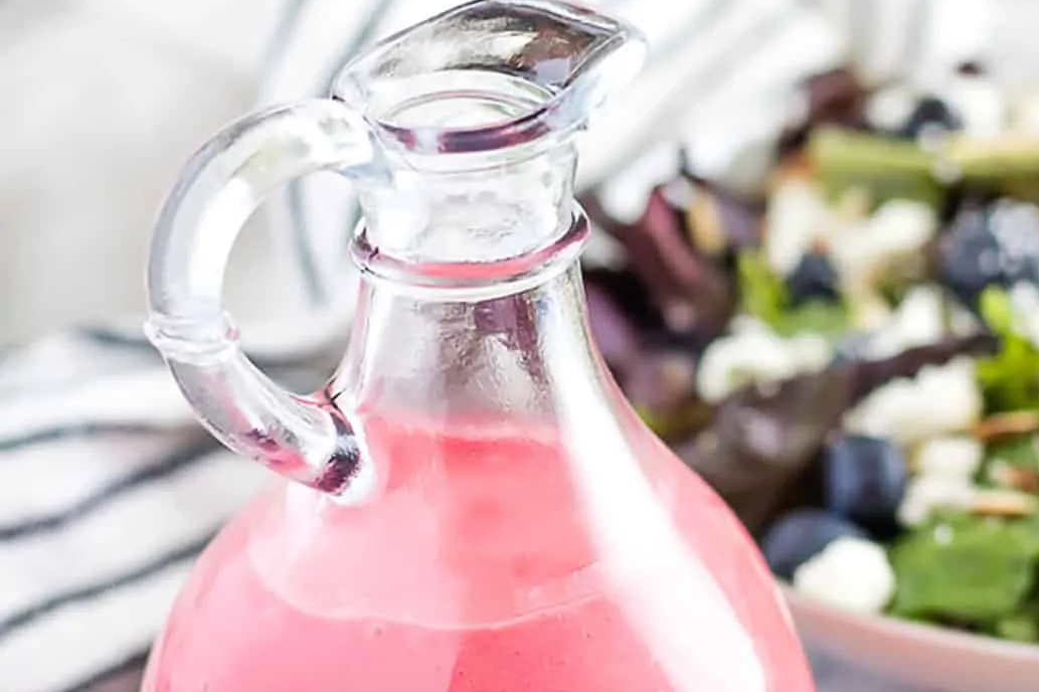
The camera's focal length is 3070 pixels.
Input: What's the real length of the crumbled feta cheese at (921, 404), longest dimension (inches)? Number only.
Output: 1.0
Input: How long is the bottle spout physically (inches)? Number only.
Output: 1.5
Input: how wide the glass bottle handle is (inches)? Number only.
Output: 1.2
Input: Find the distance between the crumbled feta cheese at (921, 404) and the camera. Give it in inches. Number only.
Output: 21.3
